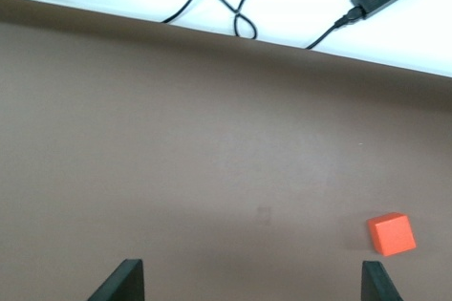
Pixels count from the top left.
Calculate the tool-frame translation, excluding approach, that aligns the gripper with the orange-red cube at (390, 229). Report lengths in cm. 17.4 cm to the right, 11.6 cm down
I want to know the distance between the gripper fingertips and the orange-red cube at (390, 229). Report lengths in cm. approx 42.0 cm
